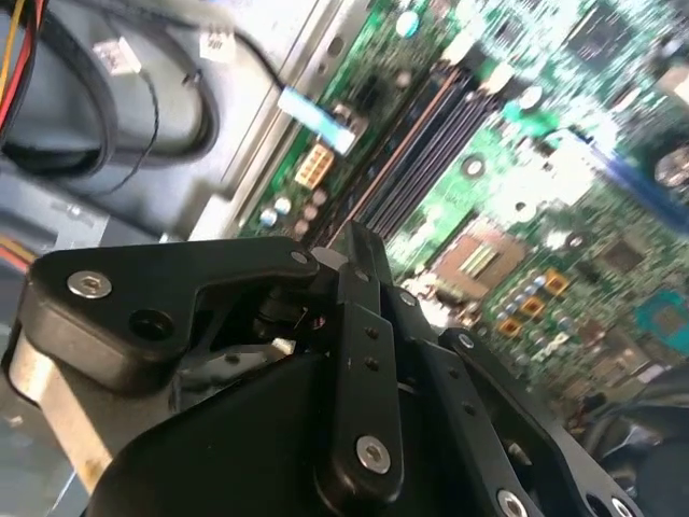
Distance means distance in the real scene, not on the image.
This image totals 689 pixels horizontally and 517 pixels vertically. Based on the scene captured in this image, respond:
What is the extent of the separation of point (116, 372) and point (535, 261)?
22.4 centimetres

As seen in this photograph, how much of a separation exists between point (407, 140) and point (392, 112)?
0.059ft

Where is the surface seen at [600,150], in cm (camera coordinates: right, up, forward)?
(12.1, 5.1, 19.9)

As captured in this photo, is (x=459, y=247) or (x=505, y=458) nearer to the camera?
(x=505, y=458)

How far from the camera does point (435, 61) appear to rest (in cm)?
18.2

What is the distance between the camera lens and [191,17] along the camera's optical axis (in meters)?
0.188

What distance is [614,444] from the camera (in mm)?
220

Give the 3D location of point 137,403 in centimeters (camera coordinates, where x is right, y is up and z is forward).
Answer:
(-3.3, -2.3, 6.7)

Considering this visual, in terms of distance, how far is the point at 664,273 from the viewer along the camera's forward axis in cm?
24.2

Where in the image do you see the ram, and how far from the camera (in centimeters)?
(377,205), 21.3 centimeters

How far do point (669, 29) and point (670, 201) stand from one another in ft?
0.270

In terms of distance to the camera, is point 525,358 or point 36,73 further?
point 525,358

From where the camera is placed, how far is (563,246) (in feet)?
0.764

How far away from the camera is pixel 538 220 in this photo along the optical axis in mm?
225

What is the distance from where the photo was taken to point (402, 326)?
10.9 cm

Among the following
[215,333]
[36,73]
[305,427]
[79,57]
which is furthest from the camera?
[36,73]

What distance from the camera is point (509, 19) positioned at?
17.7 centimetres

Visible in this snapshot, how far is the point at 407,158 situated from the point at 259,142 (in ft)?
0.246
